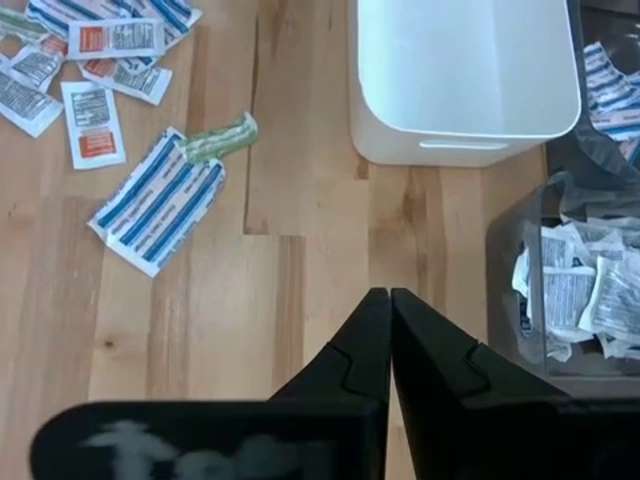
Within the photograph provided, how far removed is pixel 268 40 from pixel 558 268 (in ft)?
0.865

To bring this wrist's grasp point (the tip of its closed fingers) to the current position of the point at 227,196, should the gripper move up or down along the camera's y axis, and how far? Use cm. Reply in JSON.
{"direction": "up", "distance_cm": 4.8}

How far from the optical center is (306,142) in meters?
0.319

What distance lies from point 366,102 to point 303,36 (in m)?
0.127

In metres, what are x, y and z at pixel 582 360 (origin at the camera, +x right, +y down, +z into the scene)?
(0.192, 0.089, 0.300)

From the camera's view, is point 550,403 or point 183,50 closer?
point 550,403

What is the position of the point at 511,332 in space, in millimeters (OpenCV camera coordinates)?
(127, 61, 277)

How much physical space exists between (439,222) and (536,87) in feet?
0.383

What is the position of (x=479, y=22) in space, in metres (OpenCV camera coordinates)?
(0.134, -0.183, 0.350)

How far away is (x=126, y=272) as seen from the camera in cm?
29.2

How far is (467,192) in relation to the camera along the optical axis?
12.75 inches

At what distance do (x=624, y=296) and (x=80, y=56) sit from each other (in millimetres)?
398

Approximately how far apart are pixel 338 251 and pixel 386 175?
68 mm

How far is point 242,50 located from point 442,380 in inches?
12.54

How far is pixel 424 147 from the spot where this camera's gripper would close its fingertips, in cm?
18.9

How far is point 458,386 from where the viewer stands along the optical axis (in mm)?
59

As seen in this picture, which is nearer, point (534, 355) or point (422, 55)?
point (534, 355)

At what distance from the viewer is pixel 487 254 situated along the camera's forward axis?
31.6 cm

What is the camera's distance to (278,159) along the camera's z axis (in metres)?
0.315

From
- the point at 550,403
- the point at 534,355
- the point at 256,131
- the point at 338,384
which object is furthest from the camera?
the point at 256,131

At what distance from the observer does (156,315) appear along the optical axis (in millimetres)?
289

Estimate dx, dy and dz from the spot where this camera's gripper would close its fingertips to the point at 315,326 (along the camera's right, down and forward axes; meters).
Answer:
(-0.023, 0.041, 0.189)

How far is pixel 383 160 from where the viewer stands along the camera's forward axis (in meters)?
0.313

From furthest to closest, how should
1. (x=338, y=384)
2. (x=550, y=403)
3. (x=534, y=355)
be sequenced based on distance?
(x=534, y=355)
(x=338, y=384)
(x=550, y=403)

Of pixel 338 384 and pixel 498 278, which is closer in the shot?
pixel 338 384

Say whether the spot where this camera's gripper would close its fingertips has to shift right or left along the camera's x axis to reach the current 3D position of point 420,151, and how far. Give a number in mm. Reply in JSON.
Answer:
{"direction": "right", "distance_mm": 47}

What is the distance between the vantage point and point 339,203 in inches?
12.34
